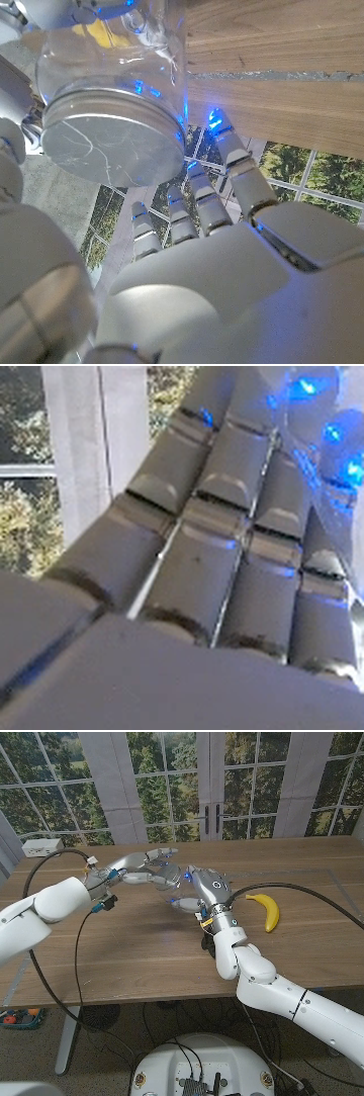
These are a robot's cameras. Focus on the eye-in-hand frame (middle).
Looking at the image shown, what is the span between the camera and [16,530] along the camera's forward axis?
2.073 feet

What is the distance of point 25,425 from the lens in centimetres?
58.8

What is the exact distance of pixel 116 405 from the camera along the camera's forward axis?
58.0 centimetres

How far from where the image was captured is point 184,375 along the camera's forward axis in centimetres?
56.8
